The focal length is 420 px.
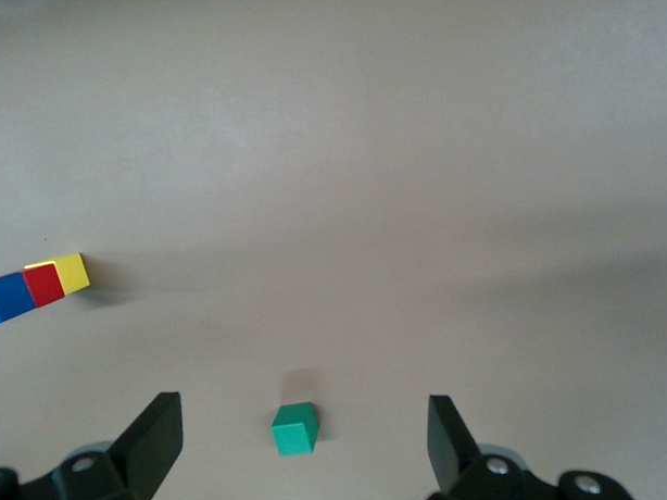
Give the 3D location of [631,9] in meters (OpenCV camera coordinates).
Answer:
(0.317, -0.256, 0.442)

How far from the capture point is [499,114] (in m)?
0.484

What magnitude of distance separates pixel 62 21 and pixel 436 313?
60.3 centimetres

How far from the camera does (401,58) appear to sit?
19.10 inches

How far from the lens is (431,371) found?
567 millimetres

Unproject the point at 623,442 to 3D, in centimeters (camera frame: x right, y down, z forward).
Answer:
(38.7, 25.8, 55.2)

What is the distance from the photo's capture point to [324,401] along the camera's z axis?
601mm

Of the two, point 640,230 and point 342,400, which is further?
point 342,400

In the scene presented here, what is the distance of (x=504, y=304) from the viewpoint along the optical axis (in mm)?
533

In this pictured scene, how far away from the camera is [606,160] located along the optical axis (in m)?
0.478

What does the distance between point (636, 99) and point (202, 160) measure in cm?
51.5

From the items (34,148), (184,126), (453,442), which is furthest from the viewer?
(34,148)

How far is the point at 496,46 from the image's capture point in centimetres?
46.8

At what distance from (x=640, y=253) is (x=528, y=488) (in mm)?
511

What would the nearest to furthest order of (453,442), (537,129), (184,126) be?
(453,442), (537,129), (184,126)

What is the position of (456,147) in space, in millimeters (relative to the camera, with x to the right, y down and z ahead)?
(147, -122, 498)

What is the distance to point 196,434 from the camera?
64.5 cm

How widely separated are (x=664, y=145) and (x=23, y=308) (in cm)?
77.3

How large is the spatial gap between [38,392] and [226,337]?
34.3 cm

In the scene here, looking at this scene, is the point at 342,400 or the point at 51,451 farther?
the point at 51,451

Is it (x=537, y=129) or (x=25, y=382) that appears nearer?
(x=537, y=129)

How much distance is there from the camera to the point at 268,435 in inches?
24.69

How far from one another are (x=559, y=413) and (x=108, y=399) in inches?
26.12
